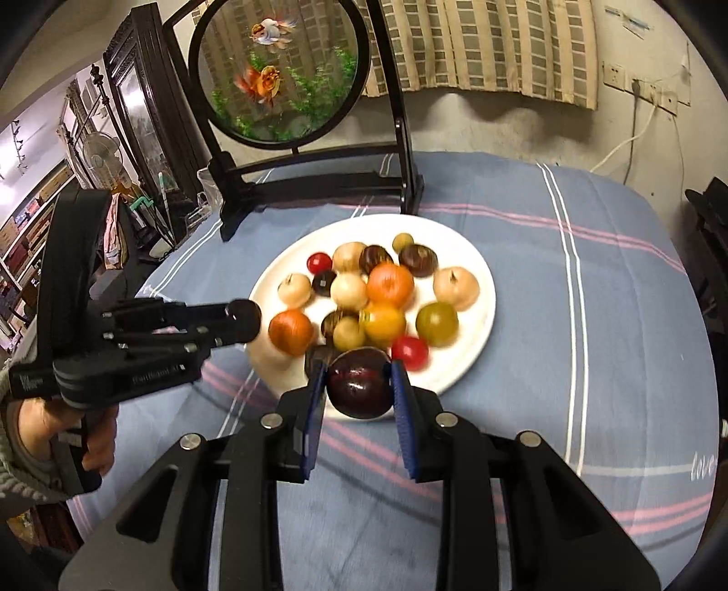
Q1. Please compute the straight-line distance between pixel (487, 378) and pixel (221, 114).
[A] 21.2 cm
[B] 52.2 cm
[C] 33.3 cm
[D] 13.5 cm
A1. B

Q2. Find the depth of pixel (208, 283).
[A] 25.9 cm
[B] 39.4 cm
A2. B

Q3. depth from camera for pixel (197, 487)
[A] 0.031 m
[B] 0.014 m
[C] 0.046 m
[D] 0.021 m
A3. C

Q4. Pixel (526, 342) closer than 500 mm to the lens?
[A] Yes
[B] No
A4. A

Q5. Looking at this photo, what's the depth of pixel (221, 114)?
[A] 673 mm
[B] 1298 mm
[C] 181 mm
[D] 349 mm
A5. D

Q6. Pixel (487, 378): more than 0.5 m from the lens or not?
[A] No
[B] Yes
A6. A

